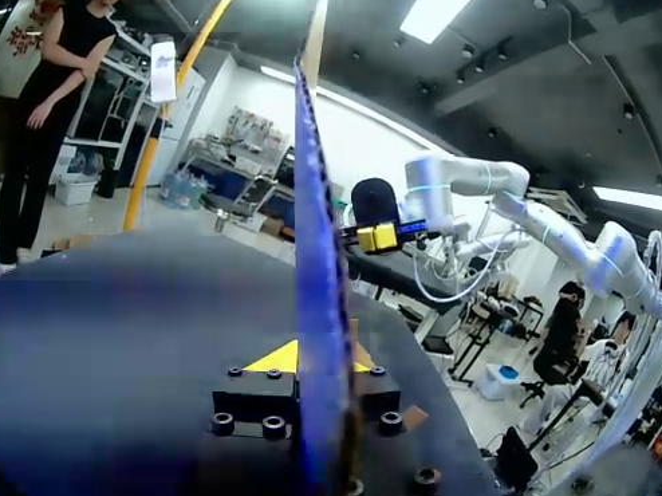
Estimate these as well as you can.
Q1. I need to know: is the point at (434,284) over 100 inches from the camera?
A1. No

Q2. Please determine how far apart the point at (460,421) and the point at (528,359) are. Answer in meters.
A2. 5.167 meters

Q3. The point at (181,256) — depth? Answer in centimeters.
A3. 48.9 centimeters

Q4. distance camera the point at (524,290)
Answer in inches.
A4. 213.9 inches

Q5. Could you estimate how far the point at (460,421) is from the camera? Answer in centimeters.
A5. 35.7 centimeters

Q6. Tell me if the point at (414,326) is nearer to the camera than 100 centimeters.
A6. No

